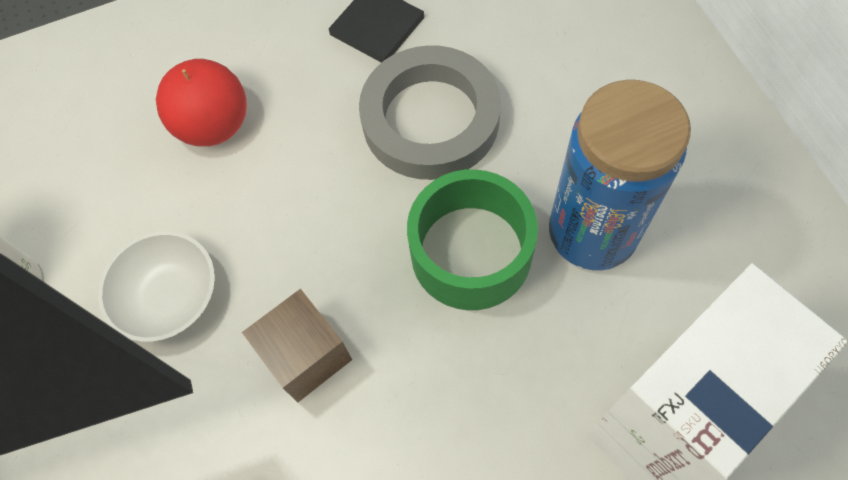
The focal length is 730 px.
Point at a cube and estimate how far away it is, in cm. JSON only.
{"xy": [297, 345], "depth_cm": 48.6}
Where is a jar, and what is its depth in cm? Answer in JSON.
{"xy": [617, 172], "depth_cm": 41.6}
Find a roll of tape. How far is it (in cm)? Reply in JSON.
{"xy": [421, 71], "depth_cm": 61.1}
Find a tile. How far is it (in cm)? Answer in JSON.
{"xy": [376, 26], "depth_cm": 64.0}
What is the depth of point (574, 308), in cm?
53.8
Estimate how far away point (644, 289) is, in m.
0.54
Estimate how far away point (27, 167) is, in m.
0.61
